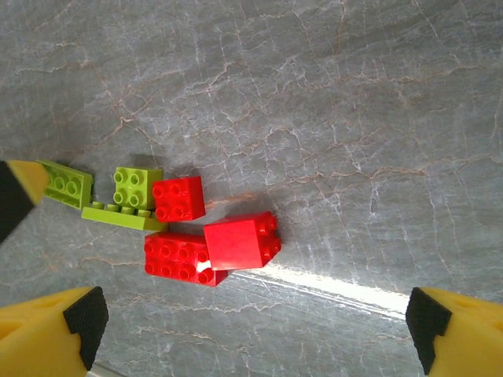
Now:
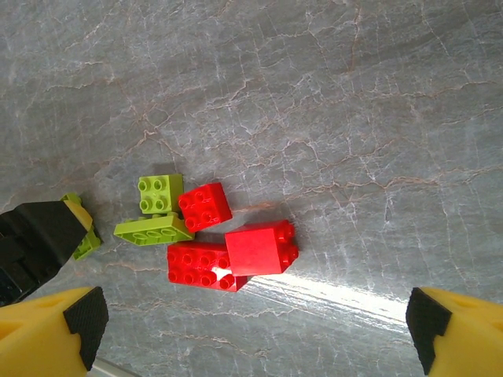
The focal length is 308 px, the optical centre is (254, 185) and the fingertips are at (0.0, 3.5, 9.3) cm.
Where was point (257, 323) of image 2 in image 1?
[239, 318]
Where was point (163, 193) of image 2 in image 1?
[140, 188]
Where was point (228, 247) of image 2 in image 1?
[207, 240]
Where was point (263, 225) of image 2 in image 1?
[244, 217]
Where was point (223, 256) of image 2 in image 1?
[202, 249]
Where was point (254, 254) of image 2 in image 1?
[234, 248]
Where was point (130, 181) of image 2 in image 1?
[106, 171]
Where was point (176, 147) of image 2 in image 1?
[154, 135]
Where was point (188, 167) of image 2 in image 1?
[166, 156]
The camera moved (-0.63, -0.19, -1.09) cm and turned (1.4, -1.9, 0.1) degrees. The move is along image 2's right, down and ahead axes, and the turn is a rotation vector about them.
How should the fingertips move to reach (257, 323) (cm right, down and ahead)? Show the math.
Same point in image 1: (239, 318)
Lens distortion: small
With the camera's turn undone = (239, 318) rotated by (-1.4, 1.9, -0.1) degrees = (249, 327)
Shift in x = 249 − 257 = -8 px, too small to triangulate
Depth by eye ≈ 24.9 cm
Right of the camera = (x − centre x) × depth ÷ focal length = (257 − 254) × 24.9 ÷ 308 = 0.2 cm
Down from the camera = (y − centre y) × depth ÷ focal length = (323 − 185) × 24.9 ÷ 308 = 11.2 cm
Offset = (right, down, depth) − fingertips = (0.2, 11.2, 24.9) − (0.0, 3.5, 9.3) = (0.2, 7.7, 15.6) cm
Would the fingertips close on that exact spot? no
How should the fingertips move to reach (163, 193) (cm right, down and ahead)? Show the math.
Same point in image 1: (140, 188)
Lens distortion: small
With the camera's turn undone = (140, 188) rotated by (-1.4, 1.9, -0.1) degrees = (151, 196)
Shift in x = 151 − 163 = -12 px
Pixels from centre = 151 − 254 = -103 px
Depth = (focal length × move right − pixels from centre × move ahead) ÷ shift = (308 × (-0.63) − (-103) × (-1.09)) ÷ (-12) = (-194.04 − 112.27) ÷ (-12) = -306.31 ÷ (-12) = 25.5 cm
Right of the camera = (x − centre x) × depth ÷ focal length = (163 − 254) × 25.5 ÷ 308 = -7.5 cm
Down from the camera = (y − centre y) × depth ÷ focal length = (193 − 185) × 25.5 ÷ 308 = 0.7 cm
Offset = (right, down, depth) − fingertips = (-7.5, 0.7, 25.5) − (0.0, 3.5, 9.3) = (-7.5, -2.8, 16.2) cm
Would the fingertips close on that exact spot? no
